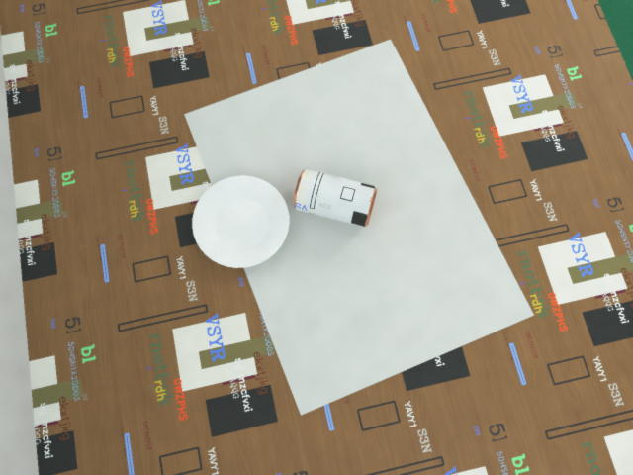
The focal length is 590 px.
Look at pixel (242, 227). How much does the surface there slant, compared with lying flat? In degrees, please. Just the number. 0
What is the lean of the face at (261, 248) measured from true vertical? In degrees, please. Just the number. 66
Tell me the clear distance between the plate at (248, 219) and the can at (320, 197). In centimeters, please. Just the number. 1
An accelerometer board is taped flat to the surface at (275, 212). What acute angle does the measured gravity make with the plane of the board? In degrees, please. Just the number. 67
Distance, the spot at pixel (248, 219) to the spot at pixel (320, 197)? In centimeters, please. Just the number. 13
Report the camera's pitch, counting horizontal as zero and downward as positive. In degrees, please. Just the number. 73
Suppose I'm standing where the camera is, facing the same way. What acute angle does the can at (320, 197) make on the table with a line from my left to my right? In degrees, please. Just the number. 15
